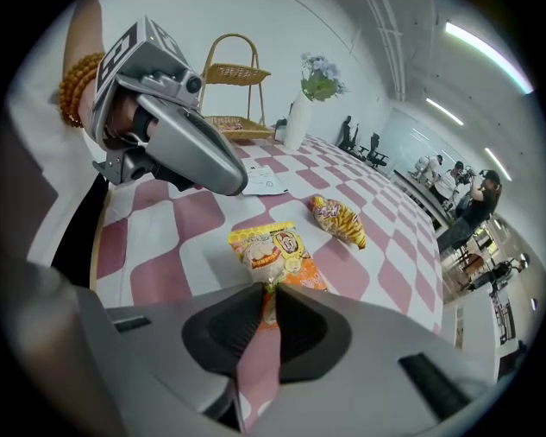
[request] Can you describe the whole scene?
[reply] A gripper reaches toward a yellow and orange packet on a table with a pink and white checkered cloth, with a yellow and brown wrapped item nearby. Another gripper is held by a hand wearing a beaded bracelet, close to a two-tier wicker basket and a white vase of flowers. Several people and pieces of equipment are visible in the bright white room behind.
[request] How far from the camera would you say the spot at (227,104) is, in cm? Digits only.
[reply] 85.6
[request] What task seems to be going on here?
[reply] Picking up a snack packet
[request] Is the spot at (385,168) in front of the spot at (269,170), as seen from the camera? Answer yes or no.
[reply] no
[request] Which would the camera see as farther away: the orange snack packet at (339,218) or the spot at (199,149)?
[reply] orange snack packet at (339,218)
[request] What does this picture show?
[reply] A wide-angle view from a gripper shows its dark jaws at a colorful snack packet on a pink and white checkered tablecloth.
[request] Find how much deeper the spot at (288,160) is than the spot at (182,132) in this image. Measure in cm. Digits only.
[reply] 29.5
